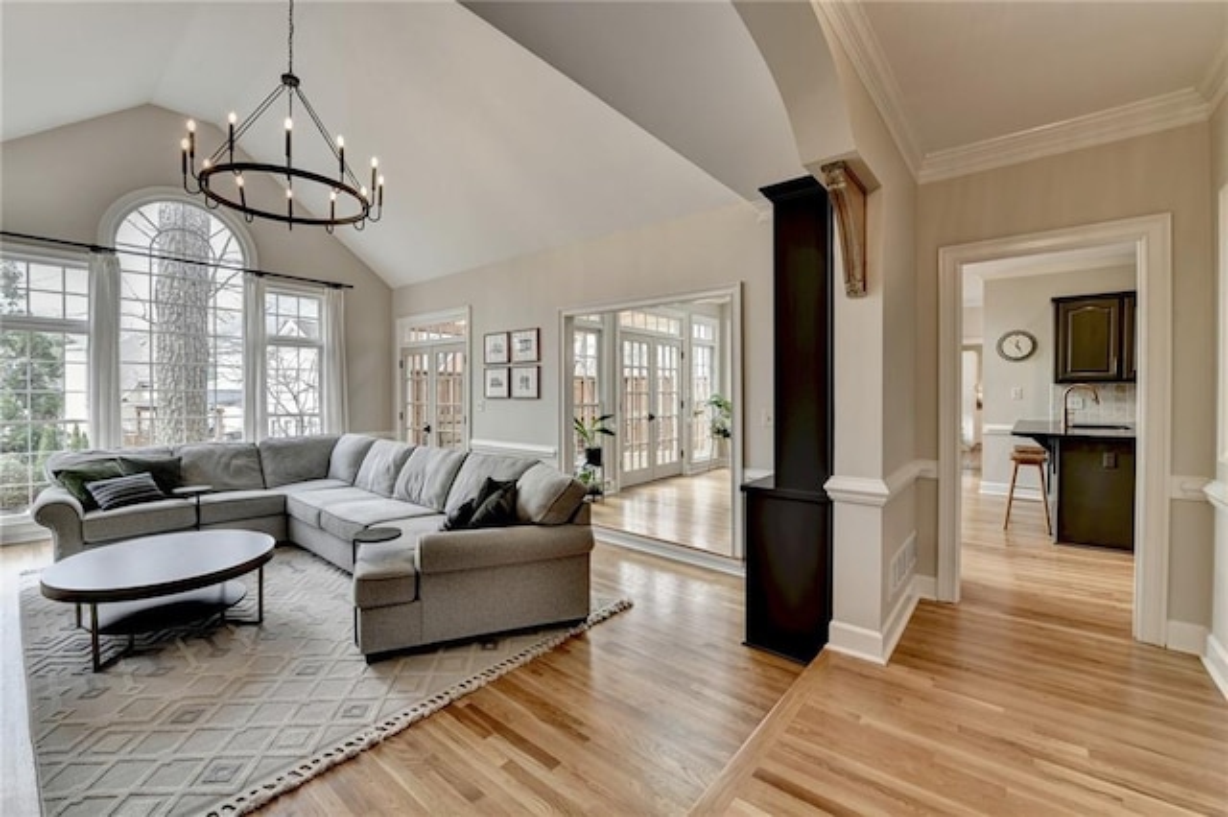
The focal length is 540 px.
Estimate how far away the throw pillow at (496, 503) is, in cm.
311.9
